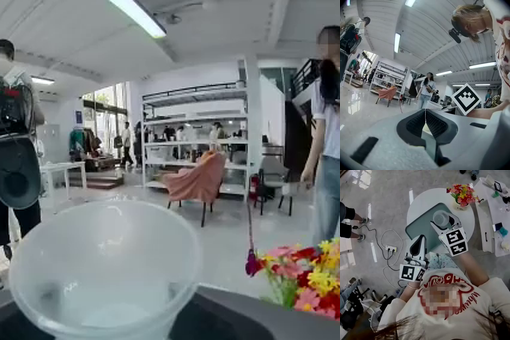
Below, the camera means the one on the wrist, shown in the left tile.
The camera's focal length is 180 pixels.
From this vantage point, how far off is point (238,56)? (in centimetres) Roughly 343.6 cm.
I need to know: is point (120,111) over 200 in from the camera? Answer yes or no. Yes
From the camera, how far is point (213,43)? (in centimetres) Roughly 338.3 cm from the viewpoint.
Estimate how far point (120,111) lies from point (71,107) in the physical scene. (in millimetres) ~1656 mm
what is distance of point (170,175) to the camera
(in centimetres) Looks like 231.8 cm.
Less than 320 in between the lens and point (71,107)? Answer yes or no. Yes
